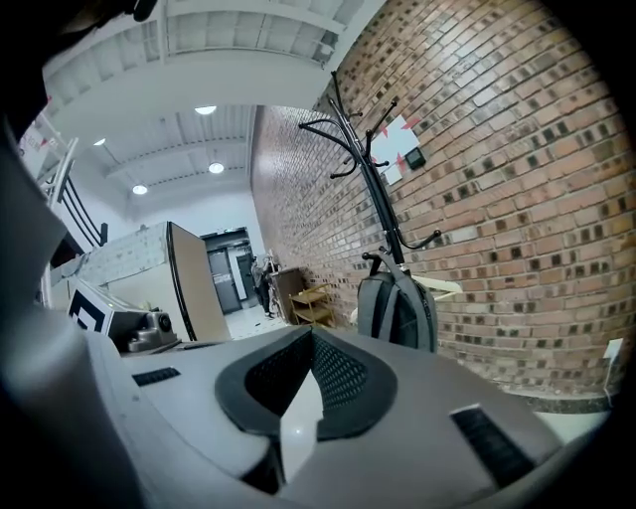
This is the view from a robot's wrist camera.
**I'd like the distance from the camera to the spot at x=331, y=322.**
171 centimetres

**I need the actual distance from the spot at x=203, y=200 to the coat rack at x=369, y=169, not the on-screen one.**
645 centimetres

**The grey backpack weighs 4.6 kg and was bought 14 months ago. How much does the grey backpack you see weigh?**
The grey backpack weighs 4.6 kg.

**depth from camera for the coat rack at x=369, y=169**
45 centimetres

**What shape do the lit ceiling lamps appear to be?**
The lit ceiling lamps look round.

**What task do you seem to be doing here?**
No clear task visible

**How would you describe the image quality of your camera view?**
Fisheye-distorted, dark corners, somewhat soft

